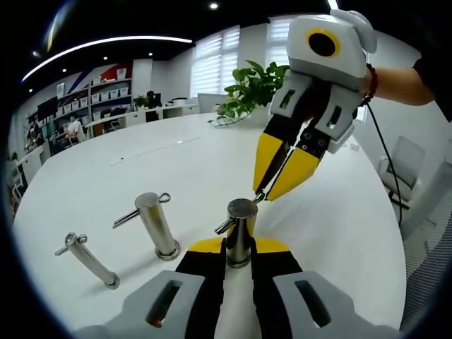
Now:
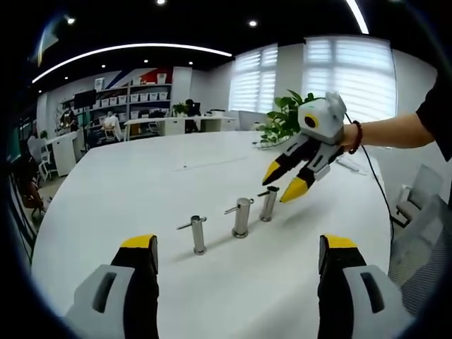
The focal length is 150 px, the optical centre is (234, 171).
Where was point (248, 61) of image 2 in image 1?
[208, 46]
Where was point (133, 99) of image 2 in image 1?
[94, 99]
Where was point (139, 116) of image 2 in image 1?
[101, 117]
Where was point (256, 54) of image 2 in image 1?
[217, 37]
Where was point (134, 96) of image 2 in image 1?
[95, 96]
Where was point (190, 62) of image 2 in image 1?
[150, 53]
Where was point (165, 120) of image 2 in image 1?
[126, 115]
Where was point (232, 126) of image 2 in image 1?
[193, 112]
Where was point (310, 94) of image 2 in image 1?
[272, 64]
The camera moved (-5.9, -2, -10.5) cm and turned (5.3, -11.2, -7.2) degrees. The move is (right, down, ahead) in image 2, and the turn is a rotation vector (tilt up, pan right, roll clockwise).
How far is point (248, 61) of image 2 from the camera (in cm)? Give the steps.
Same point in image 1: (208, 46)
Lens distortion: too large to triangulate
Depth ≈ 339.1 cm
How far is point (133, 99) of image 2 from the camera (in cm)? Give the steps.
Same point in image 1: (94, 99)
Lens distortion: too large to triangulate
Depth ≈ 366.5 cm
